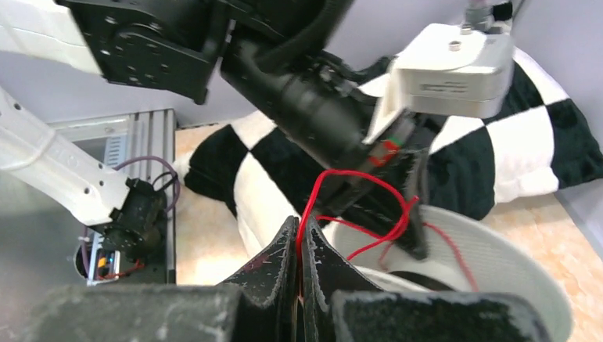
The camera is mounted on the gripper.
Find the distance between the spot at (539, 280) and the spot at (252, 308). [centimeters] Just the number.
25.0

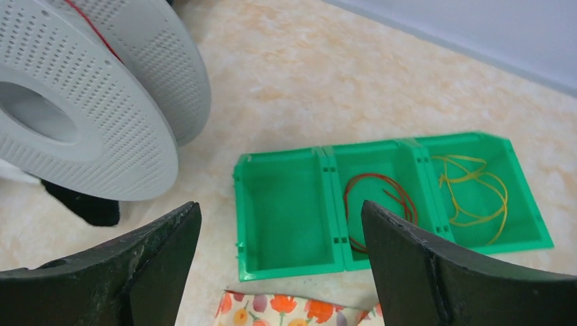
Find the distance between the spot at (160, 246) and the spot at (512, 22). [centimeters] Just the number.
63.0

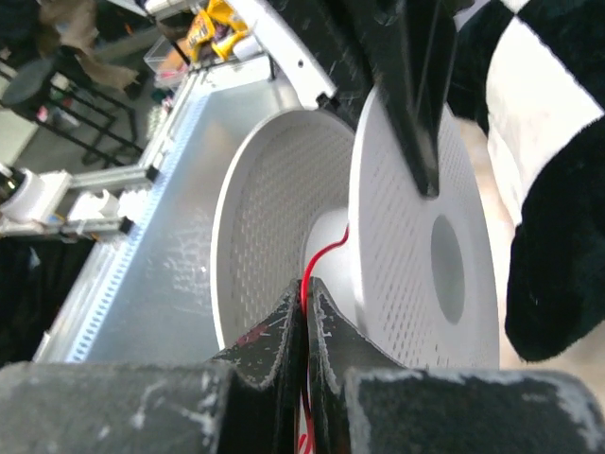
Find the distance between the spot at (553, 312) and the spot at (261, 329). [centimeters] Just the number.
29.5

